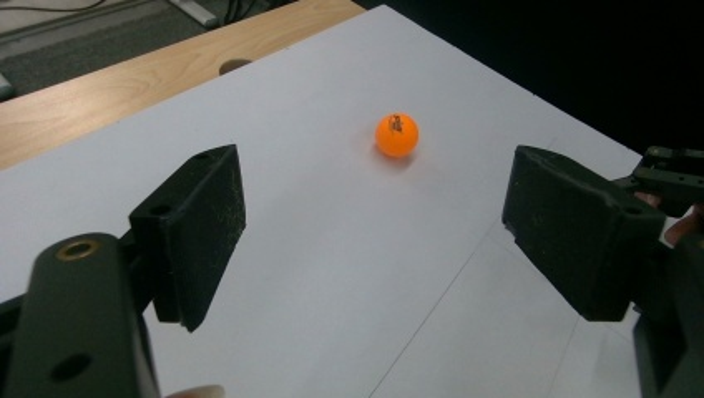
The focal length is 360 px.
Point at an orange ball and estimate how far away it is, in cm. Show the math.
Location: (397, 128)
Edges: (396, 113), (396, 156)
Apparent size = 156 - 113 = 43 px
Real size: about 3.9 cm
Distance = focal length * real size / apparent size = 360 * 3.9 / 43 = 32.7 cm
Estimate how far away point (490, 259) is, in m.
0.301
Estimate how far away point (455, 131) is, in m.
0.391
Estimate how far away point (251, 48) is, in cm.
44.7
